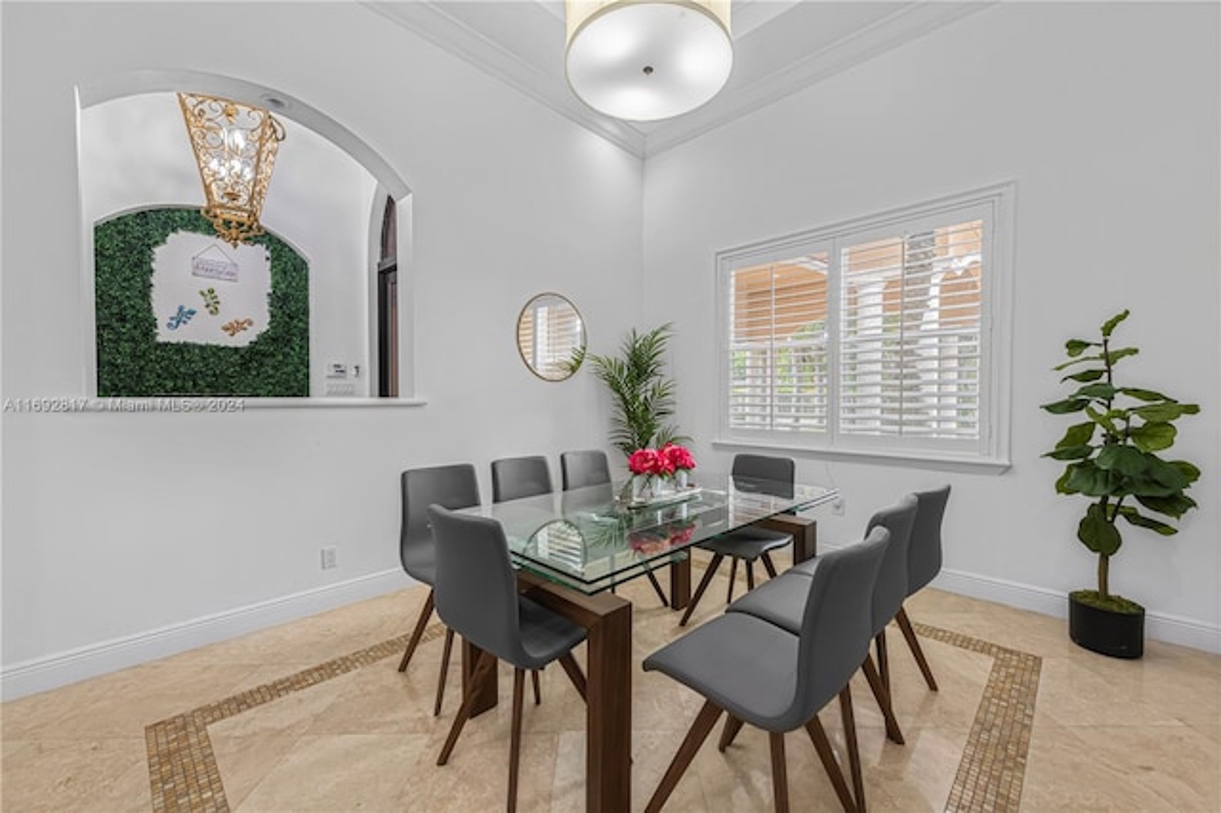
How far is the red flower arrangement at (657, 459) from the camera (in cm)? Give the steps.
Edges: (628, 467), (692, 454)
Actual span: about 31.1 cm
Span in the image = sqrt((692 - 628)^2 + (467 - 454)^2) = 65 px
Focal length: about 510 px
Distance = focal length * actual span / span in the image = 510 * 31.1 / 65 = 244.0 cm
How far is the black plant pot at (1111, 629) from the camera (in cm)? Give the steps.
Edges: (1068, 624), (1145, 624)
Actual span: about 36.2 cm
Span in the image = 1145 - 1068 = 77 px
Distance = focal length * actual span / span in the image = 510 * 36.2 / 77 = 239.8 cm
